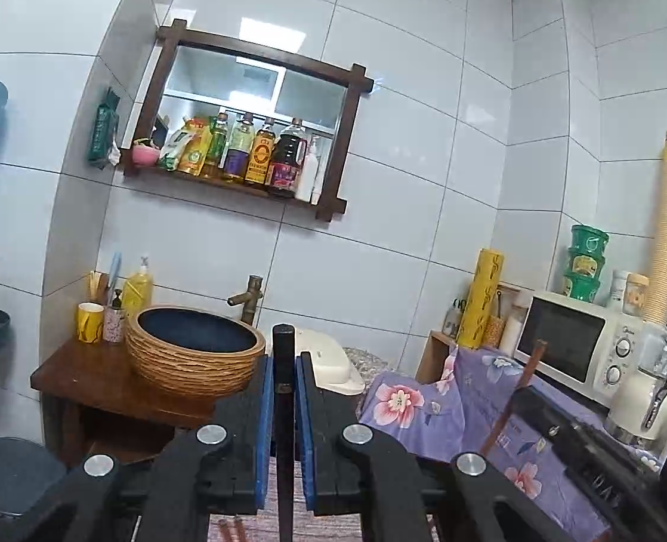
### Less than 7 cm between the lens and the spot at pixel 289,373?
no

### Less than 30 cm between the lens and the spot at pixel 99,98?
no

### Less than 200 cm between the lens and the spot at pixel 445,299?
yes

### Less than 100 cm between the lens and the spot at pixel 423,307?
no

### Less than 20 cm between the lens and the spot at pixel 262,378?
yes

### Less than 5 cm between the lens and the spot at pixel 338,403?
no

